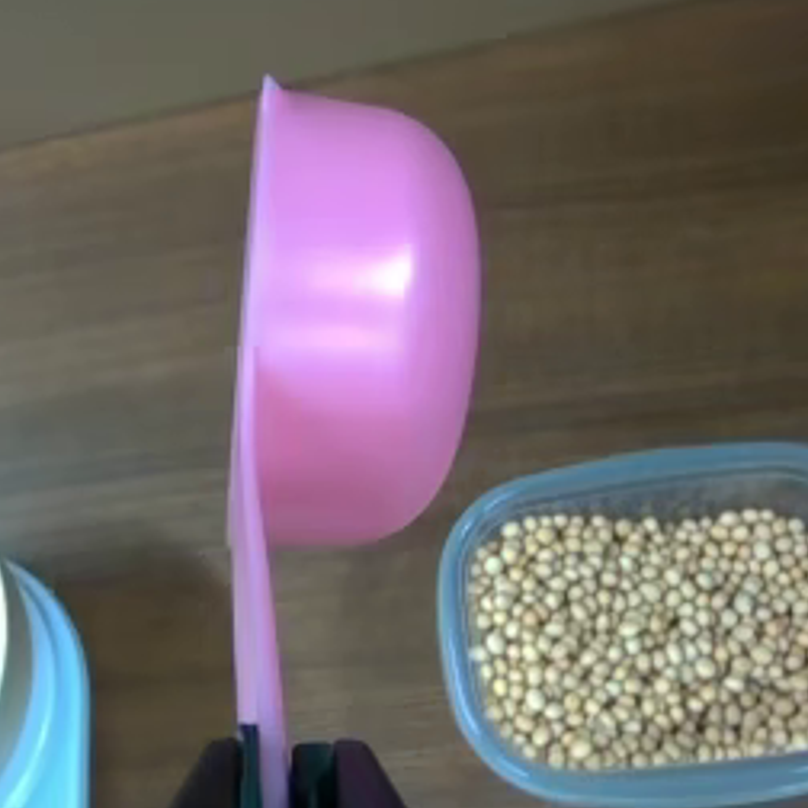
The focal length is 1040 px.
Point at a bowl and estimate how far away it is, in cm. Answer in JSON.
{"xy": [668, 485], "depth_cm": 38.3}
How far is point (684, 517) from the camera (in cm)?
39.9
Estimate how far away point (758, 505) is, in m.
0.391
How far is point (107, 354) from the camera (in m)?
0.547
